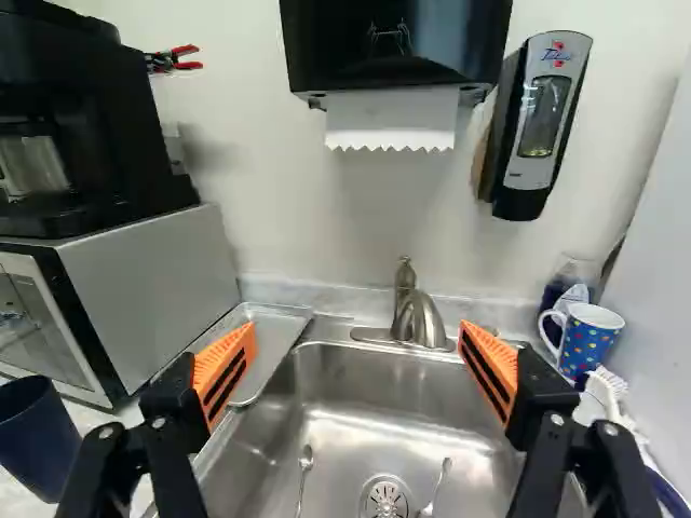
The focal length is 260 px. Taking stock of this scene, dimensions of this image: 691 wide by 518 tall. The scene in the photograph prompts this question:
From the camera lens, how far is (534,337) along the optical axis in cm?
65.2

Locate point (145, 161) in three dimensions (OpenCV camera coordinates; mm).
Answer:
(-404, -209, 487)

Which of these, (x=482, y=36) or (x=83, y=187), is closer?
(x=482, y=36)

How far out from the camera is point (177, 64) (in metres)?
0.495

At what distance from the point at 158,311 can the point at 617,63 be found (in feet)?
3.145

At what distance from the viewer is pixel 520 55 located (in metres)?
0.412

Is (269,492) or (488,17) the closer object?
(488,17)

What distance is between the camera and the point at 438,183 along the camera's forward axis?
59.5 cm

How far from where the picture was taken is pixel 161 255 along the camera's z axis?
507 mm

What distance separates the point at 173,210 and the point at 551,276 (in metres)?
0.870

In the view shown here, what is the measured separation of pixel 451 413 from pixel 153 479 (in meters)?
0.675

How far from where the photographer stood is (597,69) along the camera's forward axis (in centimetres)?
43.3

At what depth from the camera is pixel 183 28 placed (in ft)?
1.802

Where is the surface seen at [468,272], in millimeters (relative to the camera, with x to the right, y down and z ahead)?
(292, 6, 669)

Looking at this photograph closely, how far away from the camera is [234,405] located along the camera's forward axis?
1.525 feet

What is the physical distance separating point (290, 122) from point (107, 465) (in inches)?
26.04

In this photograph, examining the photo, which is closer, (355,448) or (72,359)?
(72,359)

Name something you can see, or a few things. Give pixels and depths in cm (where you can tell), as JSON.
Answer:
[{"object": "sink", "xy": [356, 378], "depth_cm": 65.7}, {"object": "metal tray", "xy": [283, 338], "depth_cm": 66.3}, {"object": "faucet", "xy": [420, 322]}, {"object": "dark tumbler", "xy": [35, 437]}, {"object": "microwave", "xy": [163, 292], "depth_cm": 51.9}, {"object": "dotted cup", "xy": [588, 338], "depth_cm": 48.2}]
